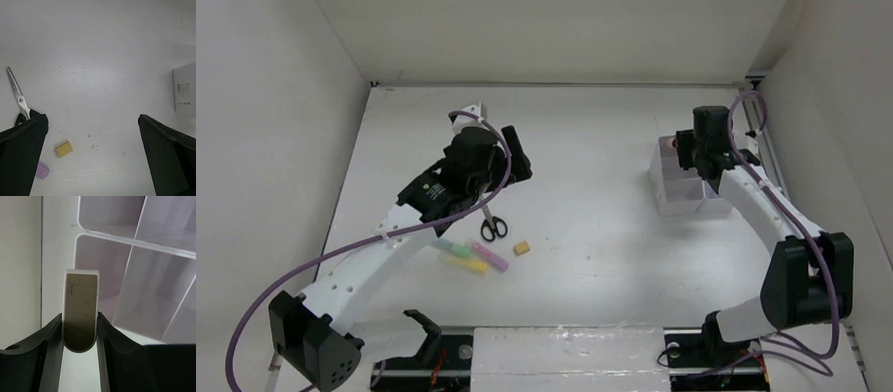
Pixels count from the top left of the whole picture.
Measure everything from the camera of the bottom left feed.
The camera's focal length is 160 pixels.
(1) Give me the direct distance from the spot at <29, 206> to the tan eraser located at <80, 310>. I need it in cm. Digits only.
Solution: 38.4
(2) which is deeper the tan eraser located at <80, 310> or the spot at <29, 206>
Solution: spot at <29, 206>
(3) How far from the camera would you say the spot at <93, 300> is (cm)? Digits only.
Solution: 12.3
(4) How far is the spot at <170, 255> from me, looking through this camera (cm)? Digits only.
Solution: 22.2
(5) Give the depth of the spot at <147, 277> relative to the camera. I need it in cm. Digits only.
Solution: 20.8
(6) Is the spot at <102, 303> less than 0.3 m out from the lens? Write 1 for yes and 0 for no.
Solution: 1
